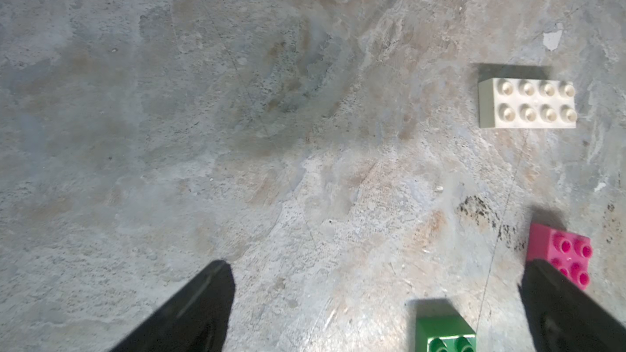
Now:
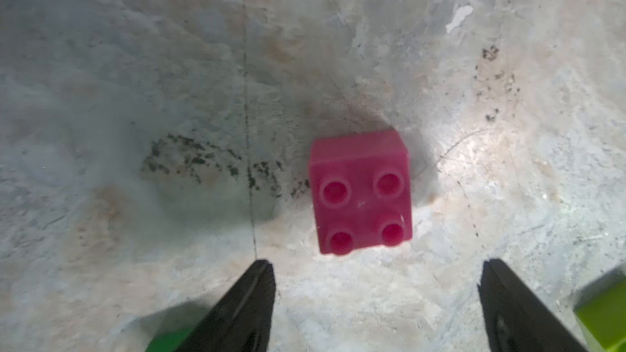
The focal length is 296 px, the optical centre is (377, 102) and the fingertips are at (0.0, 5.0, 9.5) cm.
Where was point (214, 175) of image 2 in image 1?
[485, 223]
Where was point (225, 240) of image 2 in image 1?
[477, 264]
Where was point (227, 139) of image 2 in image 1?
[497, 207]
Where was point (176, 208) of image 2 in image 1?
[462, 235]
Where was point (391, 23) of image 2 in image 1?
[573, 179]
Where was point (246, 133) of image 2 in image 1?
[505, 207]
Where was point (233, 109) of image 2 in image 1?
[504, 193]
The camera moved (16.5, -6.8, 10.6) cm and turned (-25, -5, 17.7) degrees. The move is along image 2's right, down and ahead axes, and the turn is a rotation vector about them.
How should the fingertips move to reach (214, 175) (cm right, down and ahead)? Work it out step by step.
Match in image 1: (485, 223)
Lens distortion: small
Without the rotation = (485, 223) rotated by (25, 5, -17.7) degrees = (521, 50)
Shift in x = 521 - 214 = 307 px
Pixels from centre = 521 - 377 = 144 px
Depth = (focal length * move right - pixels from centre * move ahead) / shift = (296 * 16.5 - 144 * 10.6) / 307 = (4884 - 1526.4) / 307 = 3357.6 / 307 = 10.9 cm
Right of the camera ≈ -6.0 cm
Down from the camera ≈ 2.5 cm
Offset = (right, down, depth) - fingertips = (-6.0, 2.5, 10.9) - (0.0, 5.0, 9.5) = (-6.0, -2.5, 1.4) cm
Between the fingers? no
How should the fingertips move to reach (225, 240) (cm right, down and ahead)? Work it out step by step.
Match in image 1: (477, 264)
Lens distortion: small
Without the rotation = (477, 264) rotated by (25, 5, -17.7) degrees = (517, 88)
Shift in x = 517 - 225 = 292 px
Pixels from centre = 517 - 377 = 140 px
Depth = (focal length * move right - pixels from centre * move ahead) / shift = (296 * 16.5 - 140 * 10.6) / 292 = (4884 - 1484) / 292 = 3400 / 292 = 11.6 cm
Right of the camera ≈ -5.9 cm
Down from the camera ≈ 5.0 cm
Offset = (right, down, depth) - fingertips = (-5.9, 5.0, 11.6) - (0.0, 5.0, 9.5) = (-5.9, 0.0, 2.1) cm
Between the fingers? no
